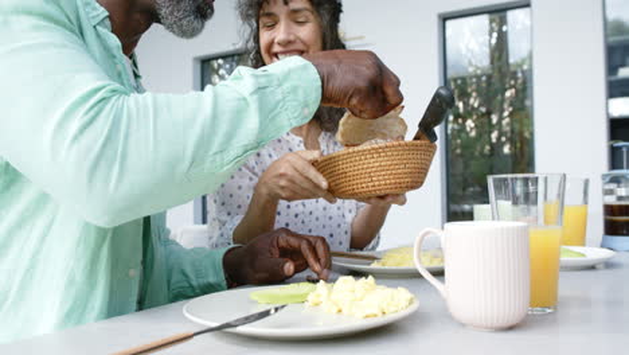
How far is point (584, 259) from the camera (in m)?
1.035
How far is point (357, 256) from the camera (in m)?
1.225
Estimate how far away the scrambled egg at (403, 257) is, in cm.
108.0
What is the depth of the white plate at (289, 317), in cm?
64.6
